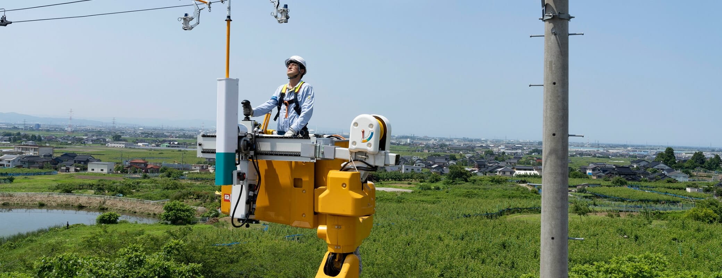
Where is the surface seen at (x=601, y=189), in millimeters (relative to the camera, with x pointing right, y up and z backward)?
(22244, -4680, -44094)

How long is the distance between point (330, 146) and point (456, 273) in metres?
9.35

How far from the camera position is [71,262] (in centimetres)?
881

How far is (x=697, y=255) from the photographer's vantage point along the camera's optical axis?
1413 cm

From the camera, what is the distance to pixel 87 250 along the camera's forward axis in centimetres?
1466

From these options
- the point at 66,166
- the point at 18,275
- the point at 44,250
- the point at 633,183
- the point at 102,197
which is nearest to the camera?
the point at 18,275

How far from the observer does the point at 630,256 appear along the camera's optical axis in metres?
9.62

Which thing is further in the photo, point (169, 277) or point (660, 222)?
point (660, 222)

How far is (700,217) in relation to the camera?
70.3ft

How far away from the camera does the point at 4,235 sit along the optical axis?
1001 inches

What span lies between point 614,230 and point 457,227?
6.10 m

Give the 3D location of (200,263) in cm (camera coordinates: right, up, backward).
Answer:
(-367, -285, -1090)

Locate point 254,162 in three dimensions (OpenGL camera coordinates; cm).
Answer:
(-117, -25, -523)

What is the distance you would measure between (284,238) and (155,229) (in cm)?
1032

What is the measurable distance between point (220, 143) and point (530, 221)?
69.8 feet

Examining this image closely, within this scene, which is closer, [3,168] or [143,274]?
[143,274]

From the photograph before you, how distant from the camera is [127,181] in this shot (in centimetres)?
4853

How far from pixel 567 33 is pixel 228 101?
3.30 metres

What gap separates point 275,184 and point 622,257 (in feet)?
26.3

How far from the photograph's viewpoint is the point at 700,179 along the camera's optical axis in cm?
6059

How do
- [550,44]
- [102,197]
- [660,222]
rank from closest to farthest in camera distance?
[550,44] < [660,222] < [102,197]

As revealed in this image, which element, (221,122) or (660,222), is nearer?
(221,122)

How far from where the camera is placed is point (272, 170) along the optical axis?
5.35 m
